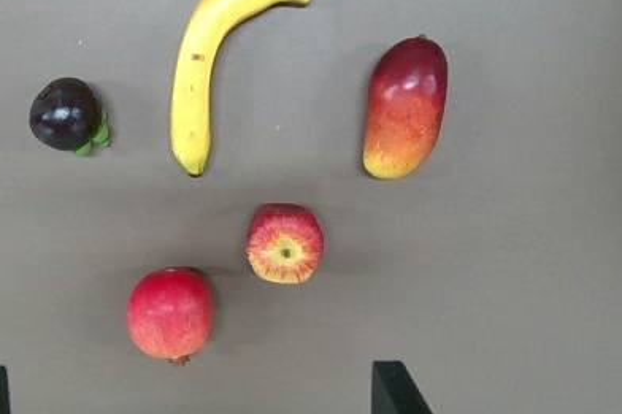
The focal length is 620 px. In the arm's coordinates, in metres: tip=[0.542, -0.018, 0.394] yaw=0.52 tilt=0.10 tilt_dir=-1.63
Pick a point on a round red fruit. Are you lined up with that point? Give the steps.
Round red fruit: pixel (168, 313)
Going straight down, the gripper lands at: (245, 138)
Offset right in the image ≈ -0.066 m
Offset up in the image ≈ -0.139 m
Image right, in the arm's axes = (cos(yaw), sin(yaw)) = (cos(0.52), sin(0.52)) = (0.868, 0.497)
Image up, in the arm's axes = (-sin(yaw), cos(yaw)) = (-0.497, 0.868)
Move = offset right × image right + offset up × image up = -0.066 × (0.868, 0.497) + (-0.139) × (-0.497, 0.868) = (0.012, -0.153) m
New position = tip + move = (0.542, -0.018) + (0.012, -0.153) = (0.554, -0.171) m
Distance to move = √(0.012² + (-0.153)²) = 0.153 m
Lined up (within 0.02 m)? 0.153 ≥ 0.02, so no
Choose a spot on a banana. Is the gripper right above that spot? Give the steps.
Banana: pixel (205, 61)
Going straight down, the gripper lands at: (245, 138)
Offset right in the image ≈ -0.032 m
Offset up in the image ≈ 0.071 m
Image right, in the arm's axes = (cos(yaw), sin(yaw)) = (cos(0.52), sin(0.52)) = (0.868, 0.497)
Image up, in the arm's axes = (-sin(yaw), cos(yaw)) = (-0.497, 0.868)
Move = offset right × image right + offset up × image up = -0.032 × (0.868, 0.497) + 0.071 × (-0.497, 0.868) = (-0.063, 0.046) m
New position = tip + move = (0.542, -0.018) + (-0.063, 0.046) = (0.479, 0.028) m
Distance to move = √((-0.063)² + 0.046²) = 0.078 m
Lined up (within 0.02 m)? 0.078 ≥ 0.02, so no
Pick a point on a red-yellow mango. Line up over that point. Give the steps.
Red-yellow mango: pixel (403, 108)
Going straight down, the gripper lands at: (245, 138)
Offset right in the image ≈ 0.129 m
Offset up in the image ≈ 0.032 m
Image right, in the arm's axes = (cos(yaw), sin(yaw)) = (cos(0.52), sin(0.52)) = (0.868, 0.497)
Image up, in the arm's axes = (-sin(yaw), cos(yaw)) = (-0.497, 0.868)
Move = offset right × image right + offset up × image up = 0.129 × (0.868, 0.497) + 0.032 × (-0.497, 0.868) = (0.096, 0.092) m
New position = tip + move = (0.542, -0.018) + (0.096, 0.092) = (0.638, 0.074) m
Distance to move = √(0.096² + 0.092²) = 0.133 m
Lined up before moving (within 0.02 m)? 0.133 ≥ 0.02, so no
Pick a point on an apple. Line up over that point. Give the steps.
Apple: pixel (284, 241)
Going straight down, the gripper lands at: (245, 138)
Offset right in the image ≈ 0.033 m
Offset up in the image ≈ -0.078 m
Image right, in the arm's axes = (cos(yaw), sin(yaw)) = (cos(0.52), sin(0.52)) = (0.868, 0.497)
Image up, in the arm's axes = (-sin(yaw), cos(yaw)) = (-0.497, 0.868)
Move = offset right × image right + offset up × image up = 0.033 × (0.868, 0.497) + (-0.078) × (-0.497, 0.868) = (0.067, -0.051) m
New position = tip + move = (0.542, -0.018) + (0.067, -0.051) = (0.609, -0.069) m
Distance to move = √(0.067² + (-0.051)²) = 0.084 m
Lined up before moving (within 0.02 m)? 0.084 ≥ 0.02, so no
